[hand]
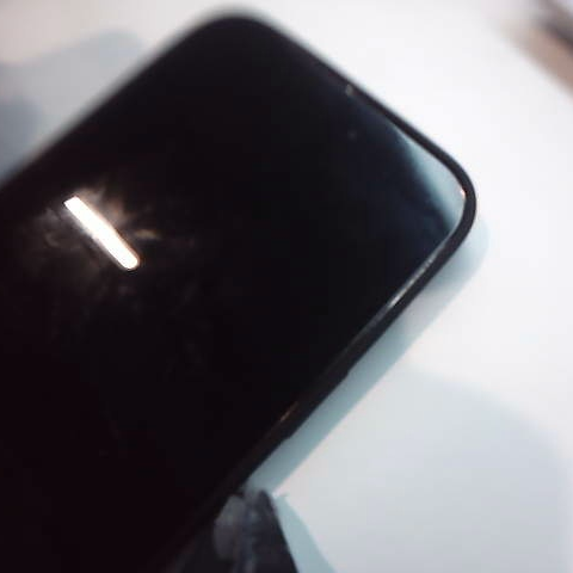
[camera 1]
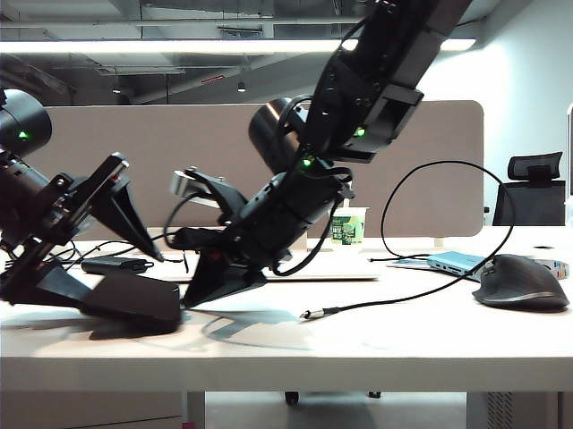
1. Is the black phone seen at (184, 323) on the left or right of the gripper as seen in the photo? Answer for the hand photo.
Left.
